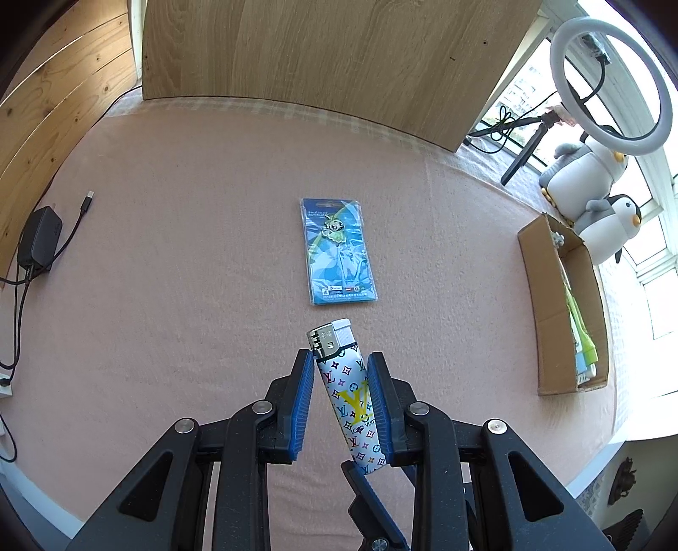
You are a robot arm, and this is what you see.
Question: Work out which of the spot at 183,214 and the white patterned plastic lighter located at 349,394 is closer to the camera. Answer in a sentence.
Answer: The nearer one is the white patterned plastic lighter located at 349,394.

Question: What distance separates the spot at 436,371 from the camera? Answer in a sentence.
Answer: I'd say 0.239 metres.

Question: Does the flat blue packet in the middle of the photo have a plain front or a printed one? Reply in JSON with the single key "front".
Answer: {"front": "printed"}

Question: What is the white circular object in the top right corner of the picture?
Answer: It is a ring light.

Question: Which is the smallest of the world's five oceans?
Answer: The Arctic Ocean

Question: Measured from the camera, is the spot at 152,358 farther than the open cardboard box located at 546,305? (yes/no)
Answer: No

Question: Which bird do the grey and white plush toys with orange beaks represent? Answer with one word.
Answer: Penguin

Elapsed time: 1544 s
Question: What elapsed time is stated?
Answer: The elapsed time is 1544 s.

